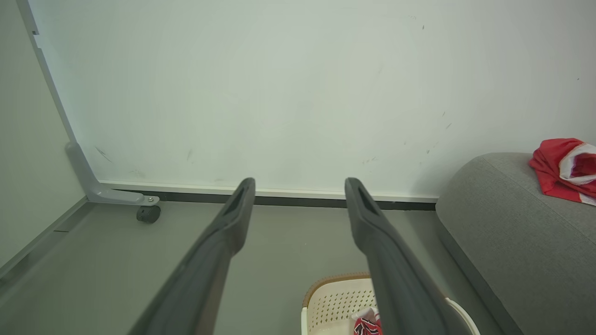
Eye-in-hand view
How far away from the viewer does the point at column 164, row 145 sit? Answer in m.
~0.650 meters

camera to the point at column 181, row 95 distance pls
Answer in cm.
~58.0 centimeters

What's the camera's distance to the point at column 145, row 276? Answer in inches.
~21.1 inches

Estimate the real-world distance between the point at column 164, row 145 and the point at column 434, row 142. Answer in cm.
~83.2 centimeters

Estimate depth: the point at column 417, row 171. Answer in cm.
~76.5 centimeters

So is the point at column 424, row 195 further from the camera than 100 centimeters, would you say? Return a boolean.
false

